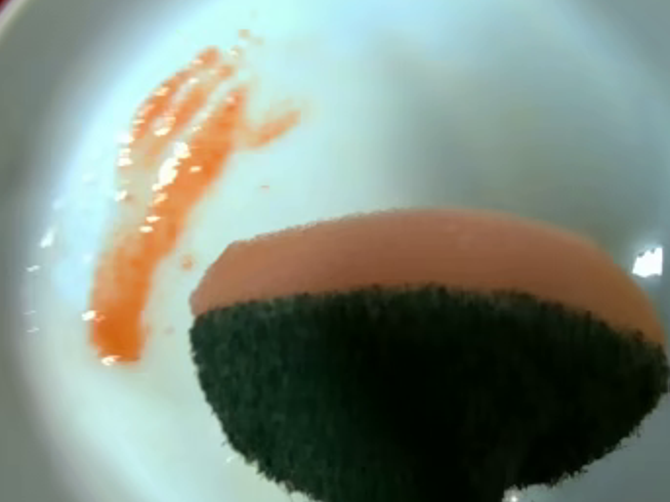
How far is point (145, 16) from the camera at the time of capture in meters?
0.139

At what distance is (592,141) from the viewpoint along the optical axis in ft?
0.506

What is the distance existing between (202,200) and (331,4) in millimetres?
52

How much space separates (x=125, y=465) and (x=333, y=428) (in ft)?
0.352

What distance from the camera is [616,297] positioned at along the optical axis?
0.515 ft

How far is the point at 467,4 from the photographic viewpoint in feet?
0.481

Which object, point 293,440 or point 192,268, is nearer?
point 293,440

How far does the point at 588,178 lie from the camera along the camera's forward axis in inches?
6.13

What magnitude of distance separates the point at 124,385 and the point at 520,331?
0.114 meters

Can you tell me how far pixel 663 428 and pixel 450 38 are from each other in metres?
0.120

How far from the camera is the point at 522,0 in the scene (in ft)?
0.482

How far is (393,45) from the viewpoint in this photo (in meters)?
0.147

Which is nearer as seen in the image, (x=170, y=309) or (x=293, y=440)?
(x=293, y=440)

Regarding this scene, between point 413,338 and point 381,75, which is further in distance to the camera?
point 381,75

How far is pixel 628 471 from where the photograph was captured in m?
0.164

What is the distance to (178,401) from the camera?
15.4 cm

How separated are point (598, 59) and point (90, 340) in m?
0.136

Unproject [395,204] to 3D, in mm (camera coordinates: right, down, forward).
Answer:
(15, -11, 153)

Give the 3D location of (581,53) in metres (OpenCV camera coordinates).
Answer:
(0.060, -0.048, 0.150)

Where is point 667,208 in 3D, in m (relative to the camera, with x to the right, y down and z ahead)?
(0.086, -0.011, 0.156)

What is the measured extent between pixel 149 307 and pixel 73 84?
0.160ft
